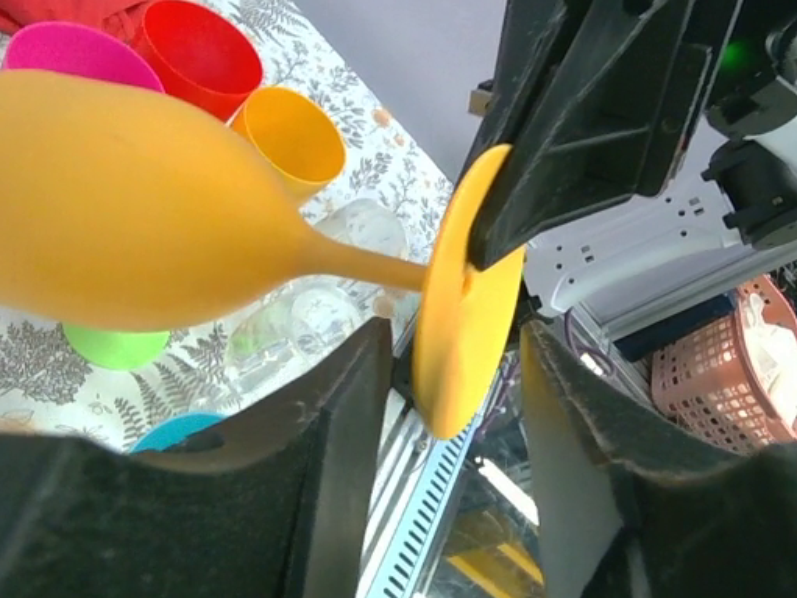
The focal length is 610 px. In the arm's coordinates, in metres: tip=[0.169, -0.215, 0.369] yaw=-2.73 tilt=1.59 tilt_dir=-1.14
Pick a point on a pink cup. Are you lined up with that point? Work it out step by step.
Pink cup: pixel (55, 47)
Spot straight below the gripper: (446, 327)
Error right in the image ≈ -0.128 m
Error up in the image ≈ 0.236 m
Image right, in the arm's axes = (cos(yaw), sin(yaw)) = (cos(-2.73), sin(-2.73)) = (-0.916, -0.400)
Image up, in the arm's axes = (-sin(yaw), cos(yaw)) = (0.400, -0.916)
Move = error right · image right + error up · image up = -0.128 · (-0.916, -0.400) + 0.236 · (0.400, -0.916) = (0.212, -0.165) m
Target = tip + move = (0.169, -0.215) + (0.212, -0.165) = (0.381, -0.380) m
Distance to move = √(0.212² + (-0.165)²) = 0.269 m
Lined up (within 0.02 m)? 0.269 ≥ 0.02, so no
